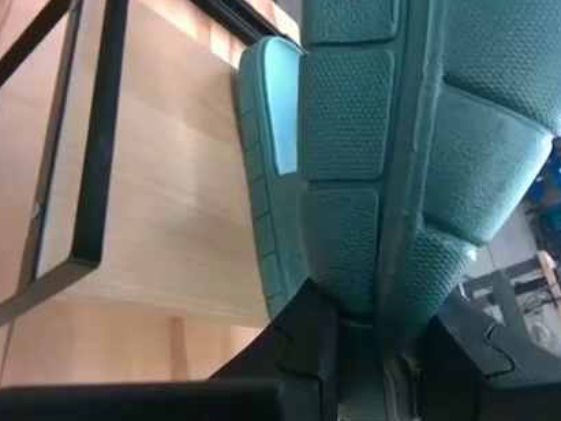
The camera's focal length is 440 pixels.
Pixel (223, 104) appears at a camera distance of 31.9 centimetres.
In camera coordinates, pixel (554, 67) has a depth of 6.9 centimetres.
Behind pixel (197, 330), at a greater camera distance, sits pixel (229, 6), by 27.0 centimetres.
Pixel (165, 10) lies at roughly 57.2 centimetres from the camera.
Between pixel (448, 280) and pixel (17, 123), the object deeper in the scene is pixel (17, 123).
